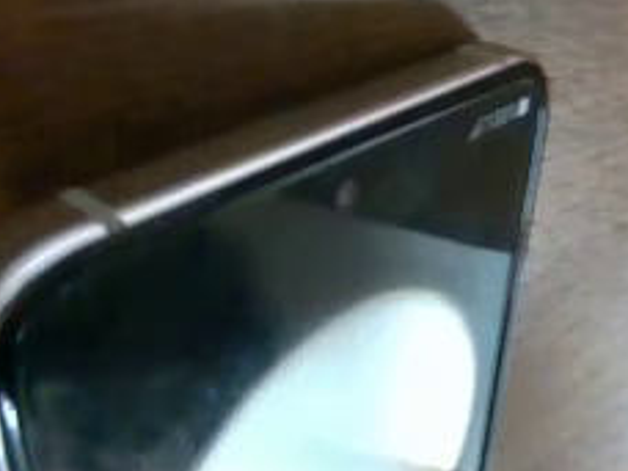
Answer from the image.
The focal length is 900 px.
How far away does pixel <188, 81> sit from the point where this was shot (cm)? -> 8.3
How far is it from pixel <422, 111> over to pixel <249, 356> (cm)? -> 2.7
What distance separates pixel <227, 216> from the camera (cm)? -> 7.1
How far away from the viewer does pixel <254, 282> sit (cm)? -> 7.6
How far is pixel <92, 293> from where the picture was taken (cm)? -> 6.6
